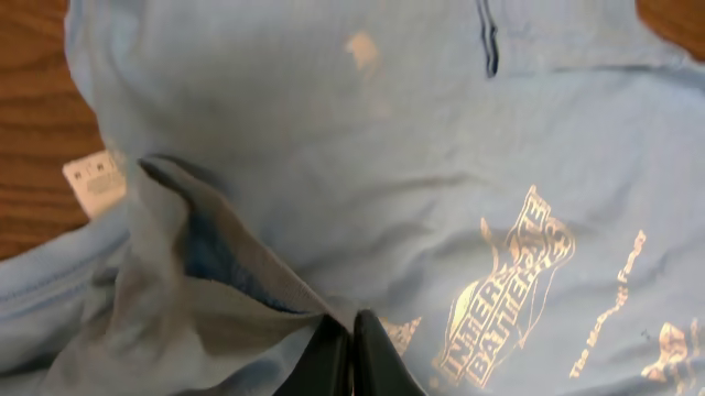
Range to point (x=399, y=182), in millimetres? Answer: Along the camera's viewing axis, point (x=399, y=182) is 173 millimetres out.
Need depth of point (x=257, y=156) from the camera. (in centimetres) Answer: From the viewpoint of this photo, point (x=257, y=156) is 15.7 centimetres away.
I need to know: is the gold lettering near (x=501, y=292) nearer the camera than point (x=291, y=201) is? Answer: nope
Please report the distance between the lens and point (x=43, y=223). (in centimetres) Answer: Relative to the camera, point (x=43, y=223) sits at a depth of 14.2 centimetres.
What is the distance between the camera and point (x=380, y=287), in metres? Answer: Point (x=380, y=287) is at a depth of 0.175 metres.
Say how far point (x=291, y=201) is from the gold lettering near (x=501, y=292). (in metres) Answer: The segment joining point (x=291, y=201) and the gold lettering near (x=501, y=292) has a length of 0.123 metres.
